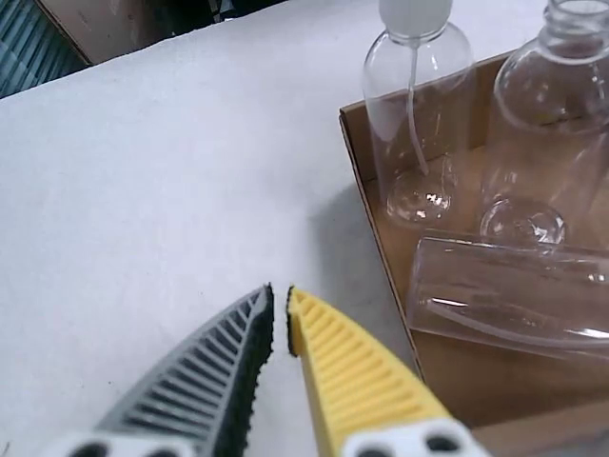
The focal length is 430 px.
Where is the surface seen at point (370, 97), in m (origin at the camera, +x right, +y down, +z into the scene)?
(0.026, -0.053, 0.173)

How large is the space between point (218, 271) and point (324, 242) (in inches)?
2.62

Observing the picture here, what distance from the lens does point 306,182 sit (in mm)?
285

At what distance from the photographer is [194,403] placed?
0.09 m

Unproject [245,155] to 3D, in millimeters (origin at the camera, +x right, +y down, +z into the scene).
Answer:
(-44, -55, 318)

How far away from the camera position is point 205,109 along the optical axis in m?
0.37

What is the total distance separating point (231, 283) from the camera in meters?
0.25

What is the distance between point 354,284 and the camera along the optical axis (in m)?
0.23

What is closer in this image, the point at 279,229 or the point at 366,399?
the point at 366,399

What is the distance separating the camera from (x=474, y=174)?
244mm

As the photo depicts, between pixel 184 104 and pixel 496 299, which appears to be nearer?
pixel 496 299

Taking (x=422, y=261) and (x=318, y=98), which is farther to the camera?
(x=318, y=98)

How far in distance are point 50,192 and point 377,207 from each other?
0.895 ft

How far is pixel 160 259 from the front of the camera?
0.28 metres

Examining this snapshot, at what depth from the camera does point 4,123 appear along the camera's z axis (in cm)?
45.0

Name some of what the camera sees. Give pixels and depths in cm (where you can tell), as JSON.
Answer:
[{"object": "open-necked bottle", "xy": [547, 125]}, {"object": "capped bottle", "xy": [416, 114], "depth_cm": 16.2}]

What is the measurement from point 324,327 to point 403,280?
0.11m
